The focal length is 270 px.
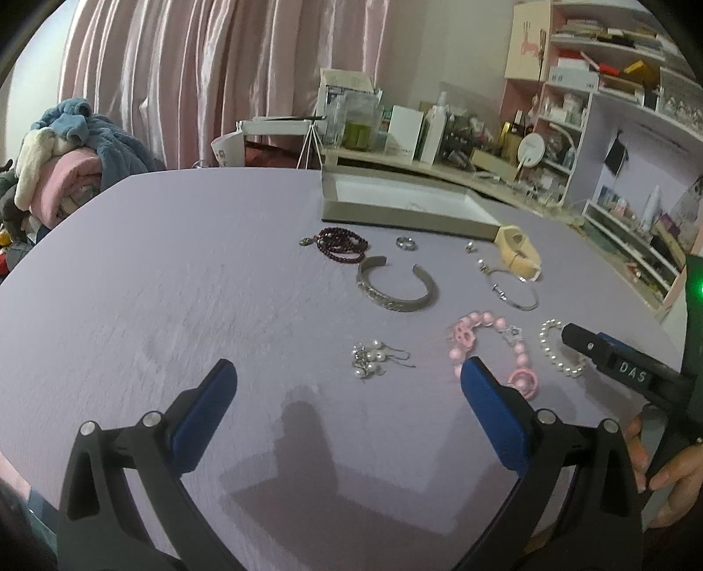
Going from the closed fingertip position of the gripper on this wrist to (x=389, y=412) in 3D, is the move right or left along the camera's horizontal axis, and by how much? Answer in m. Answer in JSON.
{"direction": "right", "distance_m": 0.022}

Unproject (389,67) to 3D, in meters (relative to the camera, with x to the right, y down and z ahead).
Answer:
(0.171, -0.964, 0.887)

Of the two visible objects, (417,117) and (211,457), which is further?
(417,117)

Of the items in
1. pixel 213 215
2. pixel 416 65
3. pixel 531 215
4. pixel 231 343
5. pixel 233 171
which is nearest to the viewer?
pixel 231 343

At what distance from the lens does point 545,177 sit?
2.991 ft

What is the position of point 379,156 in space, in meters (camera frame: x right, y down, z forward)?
(0.093, -0.421, 0.798)

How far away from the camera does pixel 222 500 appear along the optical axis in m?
0.084

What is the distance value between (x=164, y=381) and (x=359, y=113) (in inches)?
35.89

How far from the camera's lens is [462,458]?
11.7 cm

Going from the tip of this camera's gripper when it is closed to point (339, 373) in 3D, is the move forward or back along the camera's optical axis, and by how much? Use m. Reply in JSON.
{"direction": "forward", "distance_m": 0.024}

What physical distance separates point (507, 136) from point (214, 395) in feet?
4.808

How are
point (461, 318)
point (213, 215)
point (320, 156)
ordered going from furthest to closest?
1. point (320, 156)
2. point (213, 215)
3. point (461, 318)

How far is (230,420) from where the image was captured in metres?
0.118

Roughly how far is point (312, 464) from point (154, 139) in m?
1.338

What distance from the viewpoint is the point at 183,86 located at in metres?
0.705

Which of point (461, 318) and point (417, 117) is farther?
point (417, 117)

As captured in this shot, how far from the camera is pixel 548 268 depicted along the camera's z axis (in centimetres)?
33.1

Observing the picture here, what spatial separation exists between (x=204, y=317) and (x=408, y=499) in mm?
170

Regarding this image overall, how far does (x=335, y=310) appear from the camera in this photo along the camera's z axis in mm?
197

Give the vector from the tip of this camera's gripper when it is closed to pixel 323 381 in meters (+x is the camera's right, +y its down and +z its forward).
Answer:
(-0.016, 0.020, 0.018)

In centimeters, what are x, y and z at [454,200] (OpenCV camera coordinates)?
(20.0, -16.5, 47.4)

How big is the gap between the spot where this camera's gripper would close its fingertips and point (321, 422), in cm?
3.9

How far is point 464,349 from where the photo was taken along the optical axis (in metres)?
0.173

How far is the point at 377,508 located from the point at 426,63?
55.99 inches

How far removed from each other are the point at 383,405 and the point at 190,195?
390 millimetres

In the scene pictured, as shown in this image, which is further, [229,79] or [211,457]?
[229,79]

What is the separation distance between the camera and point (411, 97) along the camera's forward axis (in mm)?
1002
